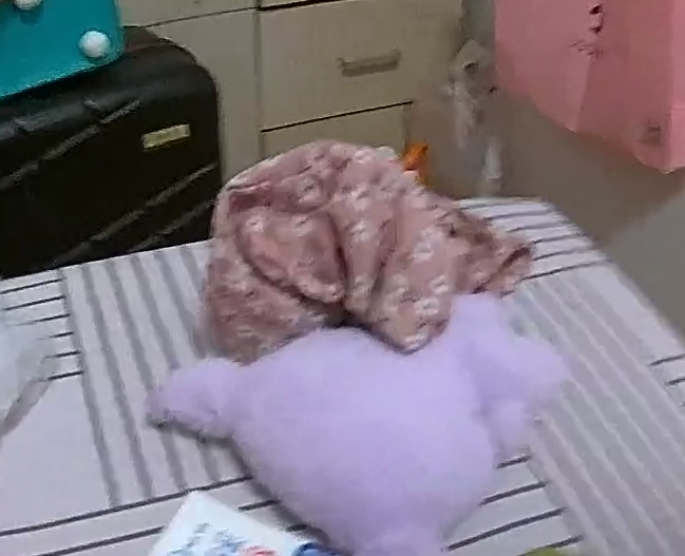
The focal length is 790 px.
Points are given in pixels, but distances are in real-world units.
How far is the spot at pixel x=620, y=471 to the spot at pixel x=452, y=281? A rough figure will do.

Straight line: 84 mm.

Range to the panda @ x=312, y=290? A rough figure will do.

I don't see any panda in this image.

Can you see the purple plush? Yes or no?

yes

Where in the image do you see a floral cloth, and how far from the camera (in millimeters)?

x=338, y=249, 217 mm

Depth reading at the pink bag? A rough figure will do.

816 mm or so.

Checking: how far is the black suitcase from my camera right now? A rough figure will do.

718 mm from the camera.

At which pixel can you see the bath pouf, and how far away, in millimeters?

The camera can't see the bath pouf from here.

